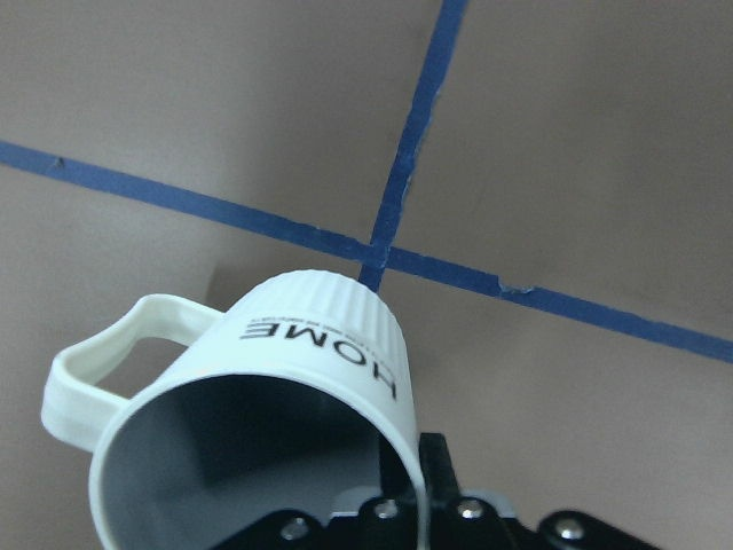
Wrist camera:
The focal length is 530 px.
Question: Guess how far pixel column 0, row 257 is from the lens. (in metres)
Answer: 0.228

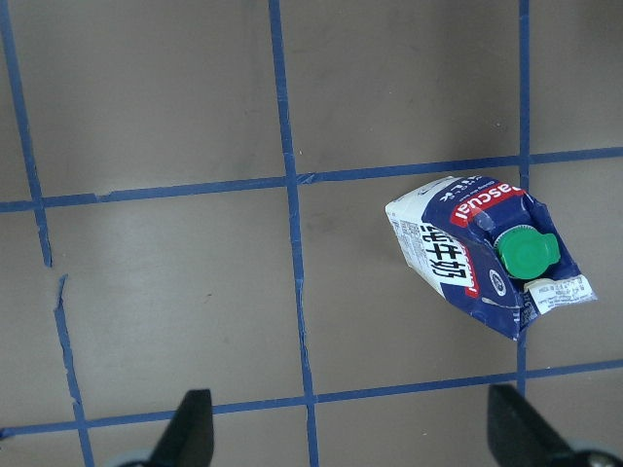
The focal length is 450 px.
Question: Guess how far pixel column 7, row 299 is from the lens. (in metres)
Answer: 0.448

